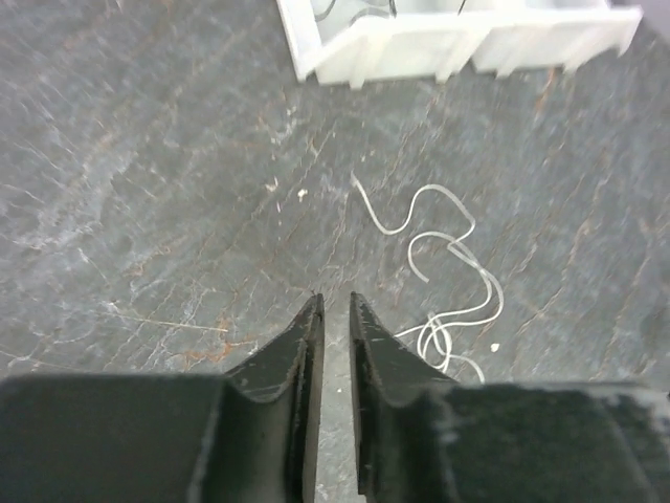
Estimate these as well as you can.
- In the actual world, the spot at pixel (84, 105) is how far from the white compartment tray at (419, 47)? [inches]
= 10.6
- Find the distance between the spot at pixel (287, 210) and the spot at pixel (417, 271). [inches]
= 4.6
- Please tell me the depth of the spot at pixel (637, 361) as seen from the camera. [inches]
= 14.6
